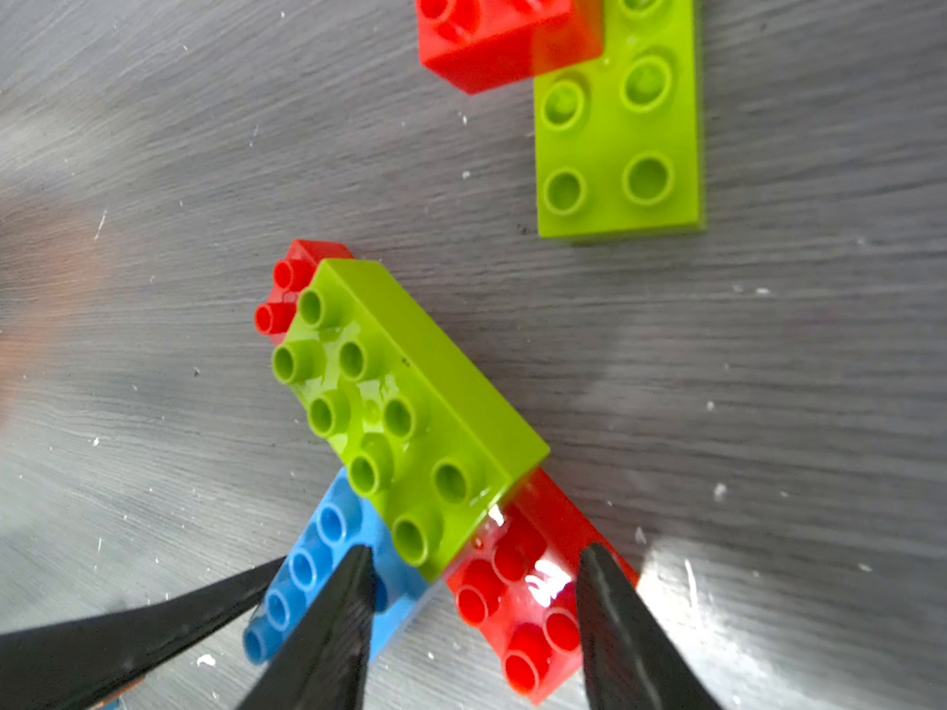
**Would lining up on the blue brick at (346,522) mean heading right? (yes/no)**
No.

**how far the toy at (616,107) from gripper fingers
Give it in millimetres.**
Approx. 90 millimetres.

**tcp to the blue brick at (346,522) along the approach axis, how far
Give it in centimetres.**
Approx. 0.8 centimetres.

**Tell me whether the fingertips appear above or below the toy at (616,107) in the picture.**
Below.

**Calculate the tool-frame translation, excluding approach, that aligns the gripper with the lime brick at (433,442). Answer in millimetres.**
Left: 11 millimetres and up: 23 millimetres.

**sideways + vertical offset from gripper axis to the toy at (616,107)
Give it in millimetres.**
Right: 25 millimetres and up: 79 millimetres.

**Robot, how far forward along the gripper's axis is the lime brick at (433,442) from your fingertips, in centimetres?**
Approx. 0.9 centimetres.

